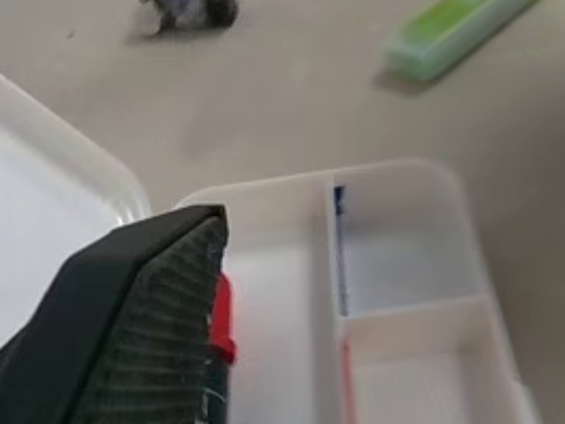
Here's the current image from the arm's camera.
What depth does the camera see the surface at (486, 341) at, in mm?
Approximately 203 mm

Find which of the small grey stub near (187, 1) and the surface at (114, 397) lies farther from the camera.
The small grey stub near (187, 1)

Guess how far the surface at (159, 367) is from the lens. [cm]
Approximately 8.2 cm

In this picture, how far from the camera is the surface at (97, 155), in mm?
Approximately 244 mm

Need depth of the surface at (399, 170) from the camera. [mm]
Approximately 255 mm

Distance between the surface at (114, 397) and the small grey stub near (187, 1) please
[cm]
Approximately 31.1 cm

